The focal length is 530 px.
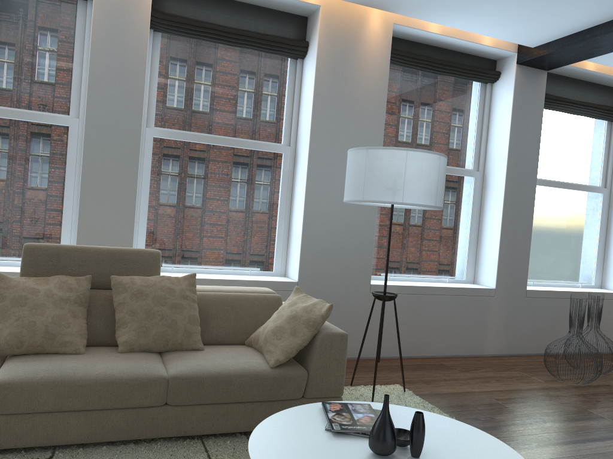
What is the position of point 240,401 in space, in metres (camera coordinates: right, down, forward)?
(-0.35, 0.92, 2.84)

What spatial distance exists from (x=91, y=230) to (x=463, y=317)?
135 inches

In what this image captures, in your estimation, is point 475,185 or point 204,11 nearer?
point 204,11

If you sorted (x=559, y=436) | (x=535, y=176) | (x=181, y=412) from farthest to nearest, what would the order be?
(x=535, y=176), (x=559, y=436), (x=181, y=412)

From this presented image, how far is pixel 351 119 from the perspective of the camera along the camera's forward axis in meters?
4.59

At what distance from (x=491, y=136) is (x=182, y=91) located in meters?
3.12

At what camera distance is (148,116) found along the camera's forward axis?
4337mm

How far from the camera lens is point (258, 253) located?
4706 mm

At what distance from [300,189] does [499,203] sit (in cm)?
209

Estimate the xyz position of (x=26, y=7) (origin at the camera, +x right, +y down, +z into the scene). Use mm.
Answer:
(-2107, -1670, 3987)

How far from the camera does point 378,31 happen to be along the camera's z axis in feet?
15.2

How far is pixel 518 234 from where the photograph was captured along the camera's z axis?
5.32m

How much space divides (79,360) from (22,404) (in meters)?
0.35

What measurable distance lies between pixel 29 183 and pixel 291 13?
2.58m

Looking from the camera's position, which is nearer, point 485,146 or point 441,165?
point 441,165

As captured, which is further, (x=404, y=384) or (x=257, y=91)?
(x=257, y=91)

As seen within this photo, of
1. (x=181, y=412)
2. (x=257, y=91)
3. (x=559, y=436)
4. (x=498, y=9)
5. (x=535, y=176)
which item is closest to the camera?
(x=181, y=412)

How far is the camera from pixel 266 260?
15.5 ft

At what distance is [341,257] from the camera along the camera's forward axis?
182 inches

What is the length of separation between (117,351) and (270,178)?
7.20 ft

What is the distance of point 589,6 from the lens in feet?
13.2

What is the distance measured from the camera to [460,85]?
5.42 metres

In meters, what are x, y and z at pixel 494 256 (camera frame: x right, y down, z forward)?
(1.87, 0.27, 5.30)
